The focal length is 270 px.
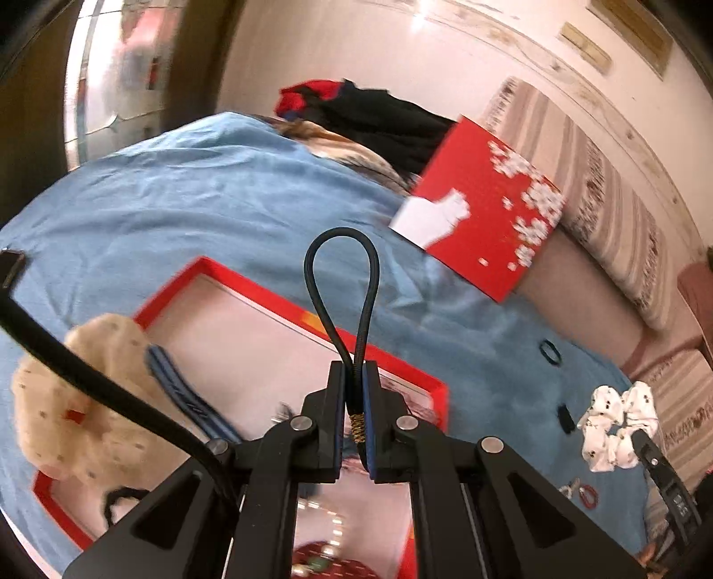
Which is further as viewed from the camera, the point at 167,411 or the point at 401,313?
the point at 401,313

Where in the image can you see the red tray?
[250,285]

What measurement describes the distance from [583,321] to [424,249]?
45.4 cm

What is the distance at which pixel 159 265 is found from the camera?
0.735ft

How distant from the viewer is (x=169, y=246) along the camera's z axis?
241 mm

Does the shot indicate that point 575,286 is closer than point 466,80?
Yes

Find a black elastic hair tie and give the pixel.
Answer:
[340,285]

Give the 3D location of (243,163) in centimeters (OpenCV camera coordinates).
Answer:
(-18.7, -22.8, 39.5)

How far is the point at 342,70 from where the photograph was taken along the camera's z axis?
60.9 cm

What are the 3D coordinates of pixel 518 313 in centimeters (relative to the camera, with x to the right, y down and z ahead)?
(30.4, 2.8, 44.4)

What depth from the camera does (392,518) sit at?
16.0cm

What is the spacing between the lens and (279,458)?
0.06m

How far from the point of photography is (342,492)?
0.16 metres

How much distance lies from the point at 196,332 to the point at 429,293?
0.948 ft

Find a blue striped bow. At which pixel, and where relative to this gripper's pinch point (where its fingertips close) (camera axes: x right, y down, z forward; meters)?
(178,392), offset (-0.115, 0.026, 0.013)

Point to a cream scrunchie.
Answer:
(84, 401)

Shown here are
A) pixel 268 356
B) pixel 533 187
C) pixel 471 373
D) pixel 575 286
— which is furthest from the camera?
pixel 575 286

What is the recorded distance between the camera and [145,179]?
0.29 meters

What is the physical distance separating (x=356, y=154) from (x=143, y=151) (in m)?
0.41

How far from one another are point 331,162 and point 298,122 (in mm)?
140

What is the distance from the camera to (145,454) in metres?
0.11
